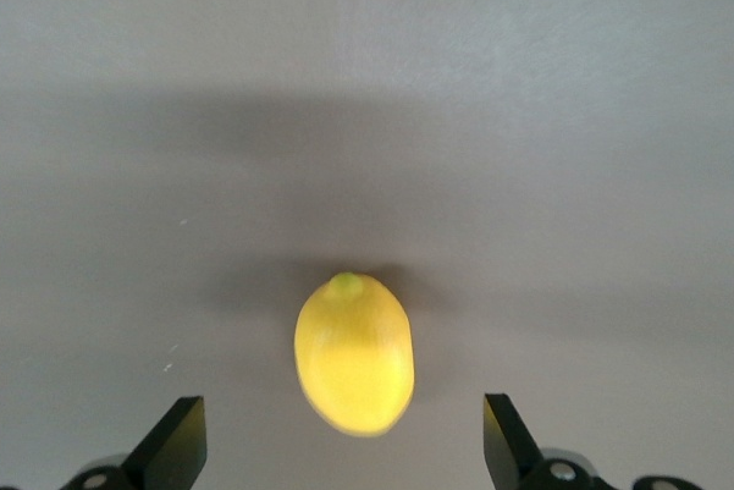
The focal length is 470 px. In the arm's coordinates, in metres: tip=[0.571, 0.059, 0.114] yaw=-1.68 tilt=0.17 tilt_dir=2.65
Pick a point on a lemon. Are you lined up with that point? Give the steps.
Lemon: pixel (353, 354)
Going straight down, the gripper lands at: (361, 310)
Gap right in the image ≈ -0.004 m
Gap up in the image ≈ -0.021 m
Image right, in the arm's axes = (cos(yaw), sin(yaw)) = (cos(-1.68), sin(-1.68)) = (-0.109, -0.994)
Image up, in the arm's axes = (-sin(yaw), cos(yaw)) = (0.994, -0.109)
Move = gap right * image right + gap up * image up = -0.004 * (-0.109, -0.994) + (-0.021) * (0.994, -0.109) = (-0.020, 0.006) m
Goal = tip + move = (0.571, 0.059) + (-0.020, 0.006) = (0.551, 0.065) m
Distance to move = sqrt((-0.020)^2 + 0.006^2) = 0.021 m
Lined up (within 0.02 m)? 0.021 >= 0.02, so no
